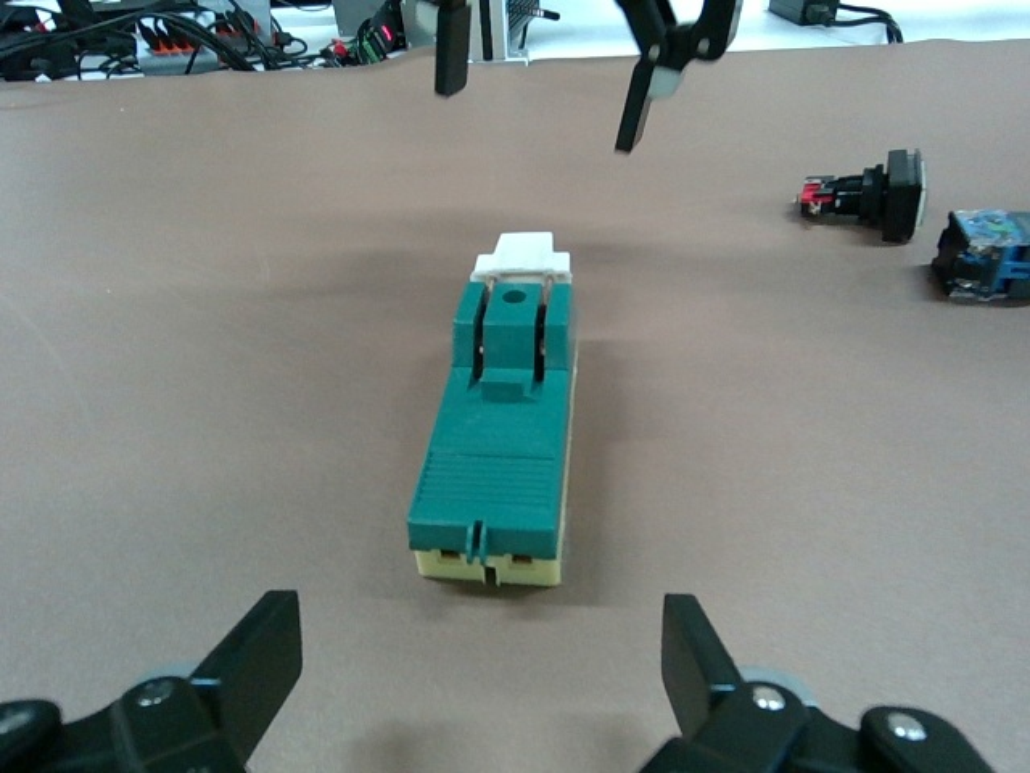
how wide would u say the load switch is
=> To grasp the load switch, the gripper must open about 4.3 cm.
